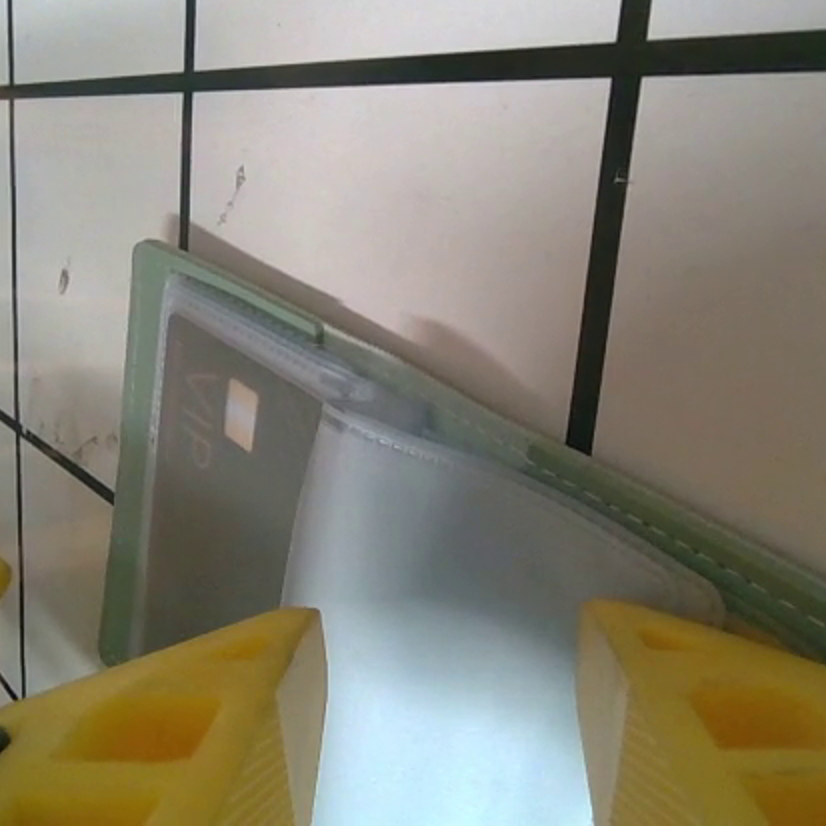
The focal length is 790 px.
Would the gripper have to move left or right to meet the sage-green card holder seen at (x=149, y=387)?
Left, judging by the image.
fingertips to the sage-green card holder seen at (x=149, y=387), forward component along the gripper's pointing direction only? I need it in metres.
About 0.075 metres, forward only.
